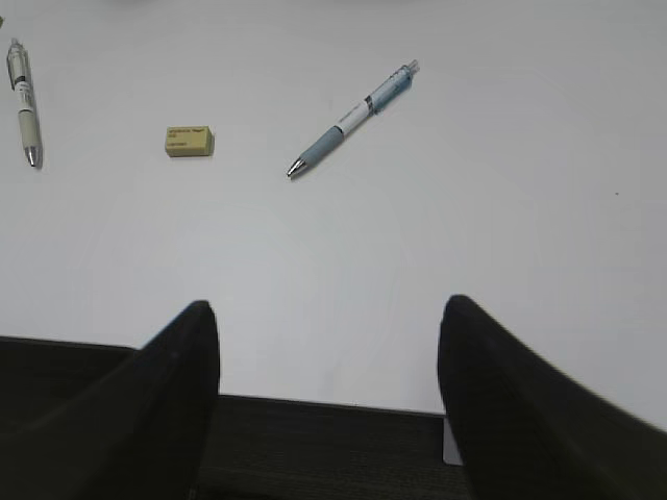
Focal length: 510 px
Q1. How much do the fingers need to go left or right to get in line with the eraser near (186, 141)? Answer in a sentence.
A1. Lining my fingers up with the eraser near (186, 141) takes a sideways move of 10.4 cm left.

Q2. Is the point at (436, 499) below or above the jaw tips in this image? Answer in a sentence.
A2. The point at (436, 499) appears below the jaw tips in the image.

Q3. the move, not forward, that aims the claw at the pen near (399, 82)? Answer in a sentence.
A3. For a straight-on approach to the pen near (399, 82), shift the end effector 6.0 cm right and 1.3 cm up.

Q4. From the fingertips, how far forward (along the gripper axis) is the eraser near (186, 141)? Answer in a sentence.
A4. Projected onto the approach axis, the distance from the fingertips to the eraser near (186, 141) comes to 28.3 cm.

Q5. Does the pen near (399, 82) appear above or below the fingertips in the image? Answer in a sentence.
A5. The pen near (399, 82) appears above the fingertips in the image.

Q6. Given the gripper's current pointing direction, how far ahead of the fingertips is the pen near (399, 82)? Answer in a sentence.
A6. The approach depth from the fingertips to the pen near (399, 82) is about 31.5 cm.

